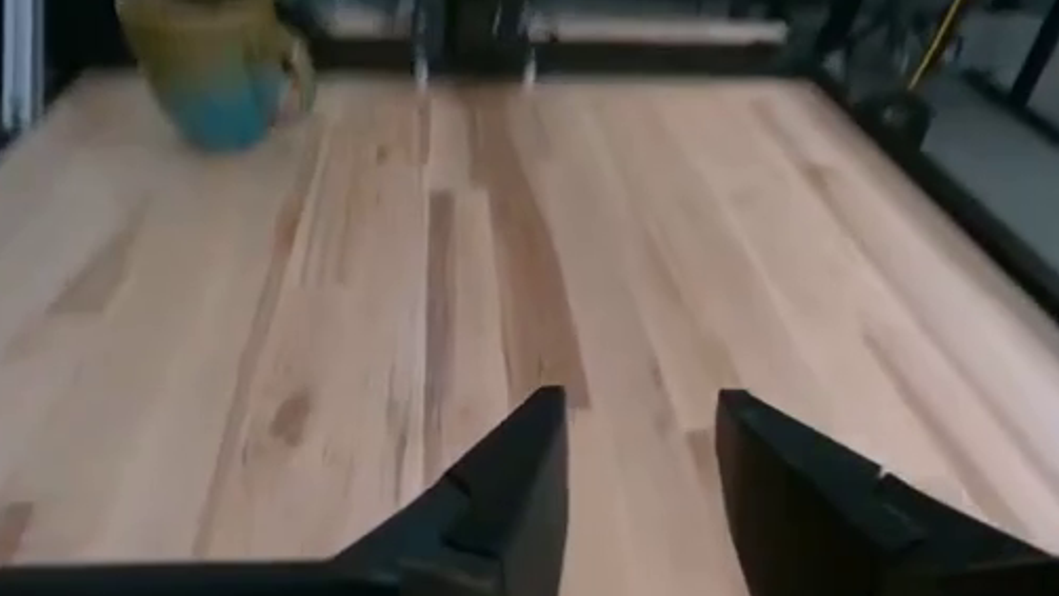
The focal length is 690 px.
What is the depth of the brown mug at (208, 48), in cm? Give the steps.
Physical span ≈ 10.0 cm
Edge pixels: (149, 84), (274, 9)
Span in the image = √((274 - 149)² + (84 - 9)²) = 146 px
Depth = focal length · physical span / span in the image = 690 · 10.0 / 146 = 47.3 cm
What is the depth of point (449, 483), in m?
0.073
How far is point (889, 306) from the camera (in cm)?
45.0
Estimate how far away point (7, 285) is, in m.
0.395
